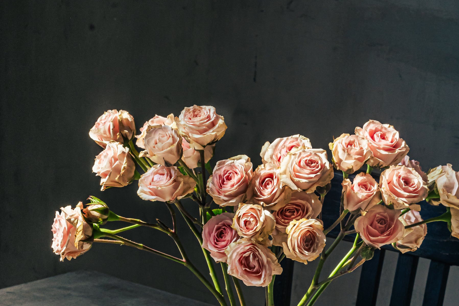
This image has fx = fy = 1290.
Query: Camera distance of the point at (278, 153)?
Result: approx. 1.20 metres
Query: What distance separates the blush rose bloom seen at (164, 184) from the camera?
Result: approx. 1.18 metres
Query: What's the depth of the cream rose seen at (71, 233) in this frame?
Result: approx. 1.23 metres
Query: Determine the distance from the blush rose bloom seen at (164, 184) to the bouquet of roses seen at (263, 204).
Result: approx. 0.09 metres
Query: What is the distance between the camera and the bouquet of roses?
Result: approx. 1.18 metres
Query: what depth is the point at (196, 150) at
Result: approx. 1.22 metres
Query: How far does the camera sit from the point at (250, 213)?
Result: approx. 1.16 metres
